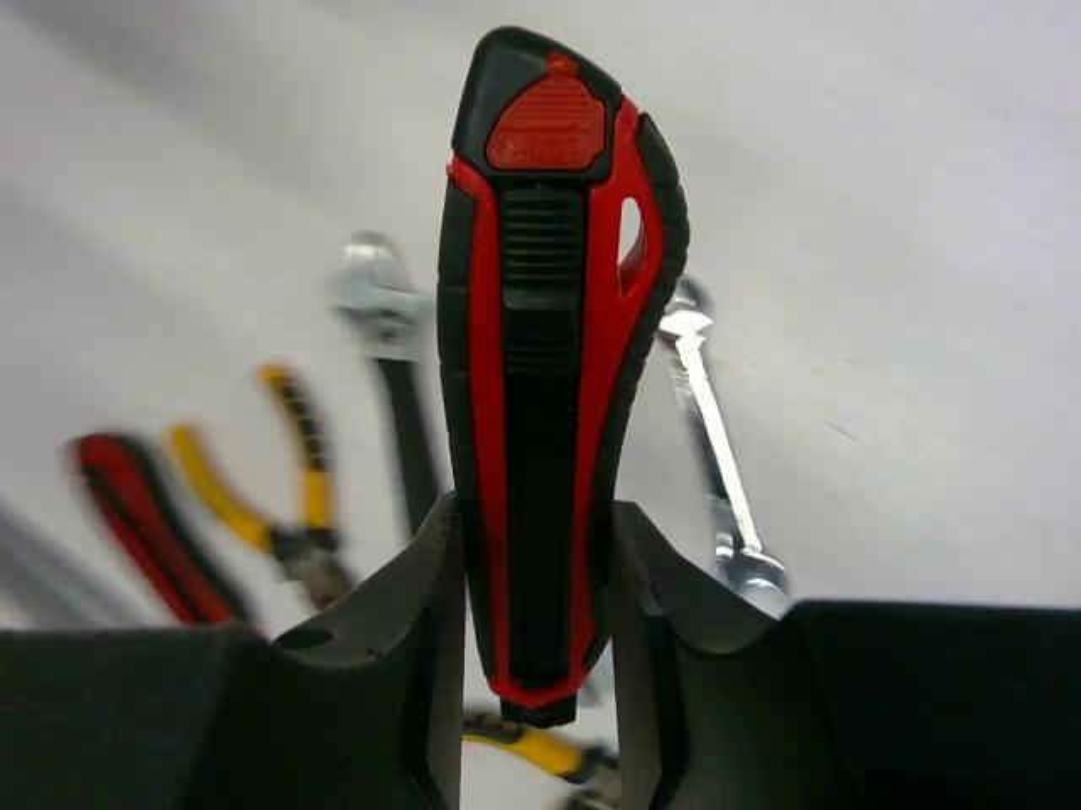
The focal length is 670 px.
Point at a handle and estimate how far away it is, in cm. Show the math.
Location: (119, 468)
Edges: (125, 553), (179, 519)
Size in the image = √((179 − 125)² + (553 − 519)²) = 64 px
True size ≈ 3.2 cm
Depth = focal length × true size ÷ size in the image = 670 × 3.2 ÷ 64 = 33.5 cm
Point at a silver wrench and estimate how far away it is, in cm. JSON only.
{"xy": [749, 569], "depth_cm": 29.3}
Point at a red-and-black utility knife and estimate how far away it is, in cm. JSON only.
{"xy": [549, 321], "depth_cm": 10.6}
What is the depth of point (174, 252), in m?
0.341
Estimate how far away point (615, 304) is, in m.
0.106
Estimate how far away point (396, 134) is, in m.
0.318
